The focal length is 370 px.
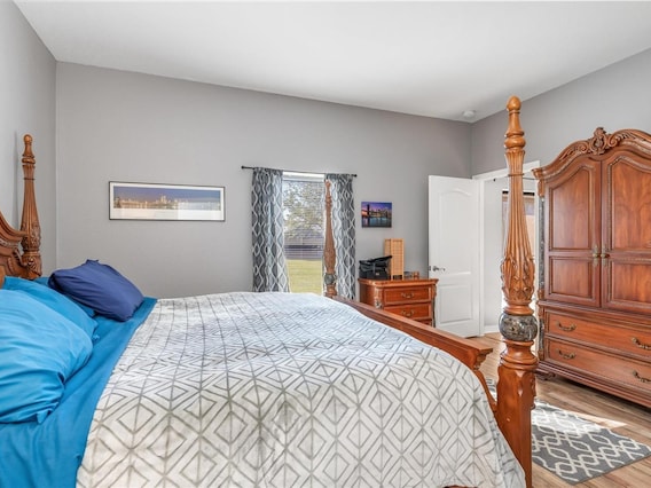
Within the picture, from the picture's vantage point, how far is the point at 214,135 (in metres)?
3.69

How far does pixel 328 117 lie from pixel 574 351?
328 centimetres

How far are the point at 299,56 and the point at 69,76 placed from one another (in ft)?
6.71

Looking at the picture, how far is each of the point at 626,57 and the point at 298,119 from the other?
3027 millimetres

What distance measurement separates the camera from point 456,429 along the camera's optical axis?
51.7 inches

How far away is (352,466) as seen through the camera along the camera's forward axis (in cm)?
117

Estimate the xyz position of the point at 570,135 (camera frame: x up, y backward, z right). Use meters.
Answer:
(1.08, -3.68, 2.44)

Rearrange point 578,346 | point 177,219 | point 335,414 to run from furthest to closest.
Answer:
point 177,219, point 578,346, point 335,414

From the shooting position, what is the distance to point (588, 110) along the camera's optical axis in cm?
351

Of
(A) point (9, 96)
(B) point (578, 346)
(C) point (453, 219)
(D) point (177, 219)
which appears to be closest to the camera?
(A) point (9, 96)

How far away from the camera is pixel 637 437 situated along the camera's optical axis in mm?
2275

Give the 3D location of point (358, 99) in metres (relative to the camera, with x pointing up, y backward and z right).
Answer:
(1.62, -4.09, 0.36)

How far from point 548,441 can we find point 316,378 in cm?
185

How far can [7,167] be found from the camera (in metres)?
2.35

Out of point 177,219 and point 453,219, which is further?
point 453,219

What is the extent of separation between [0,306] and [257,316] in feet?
3.80

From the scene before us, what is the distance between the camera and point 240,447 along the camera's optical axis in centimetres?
108

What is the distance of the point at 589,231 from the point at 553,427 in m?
1.54

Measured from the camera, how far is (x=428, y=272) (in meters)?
4.68

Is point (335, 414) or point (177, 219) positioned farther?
point (177, 219)

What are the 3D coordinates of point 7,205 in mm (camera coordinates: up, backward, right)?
(251, -2368, -2083)

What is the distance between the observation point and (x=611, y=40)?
2.93m

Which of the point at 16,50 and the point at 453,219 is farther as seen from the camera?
the point at 453,219
